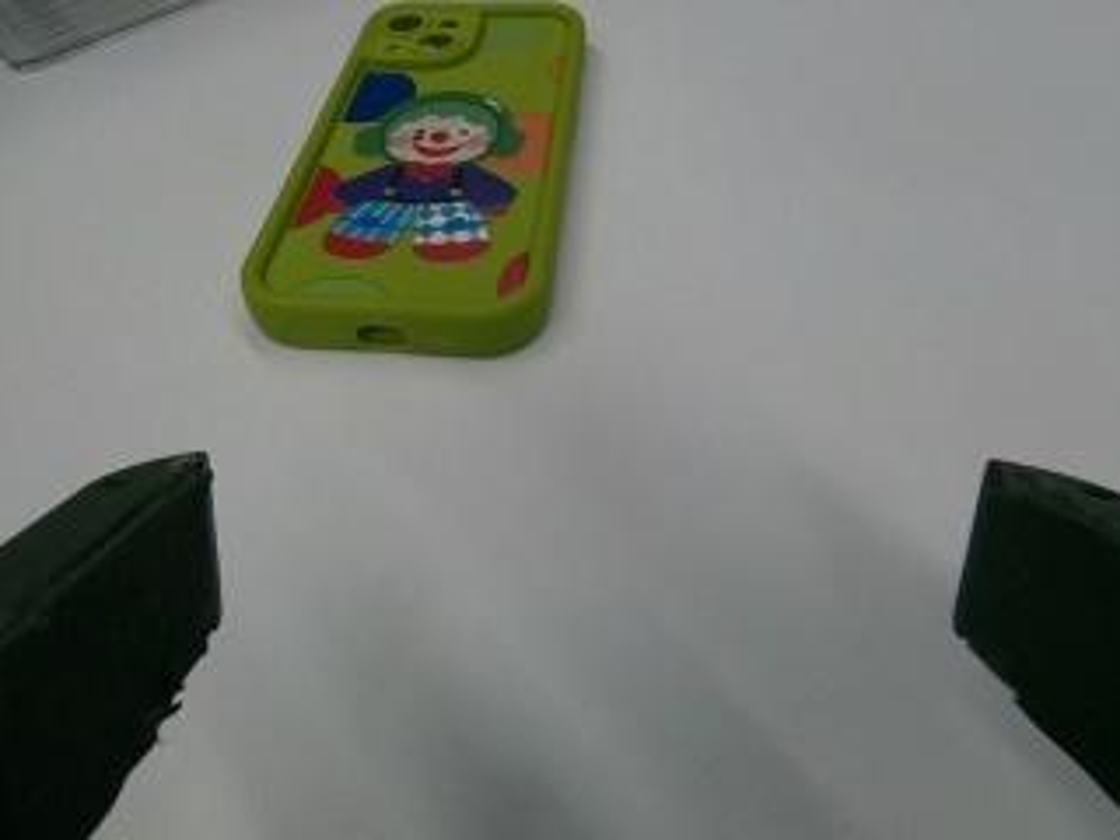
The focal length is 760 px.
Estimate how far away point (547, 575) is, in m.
0.146
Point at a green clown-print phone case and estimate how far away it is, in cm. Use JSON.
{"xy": [404, 246], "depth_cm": 18.8}
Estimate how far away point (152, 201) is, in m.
0.227
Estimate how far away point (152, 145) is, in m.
0.245
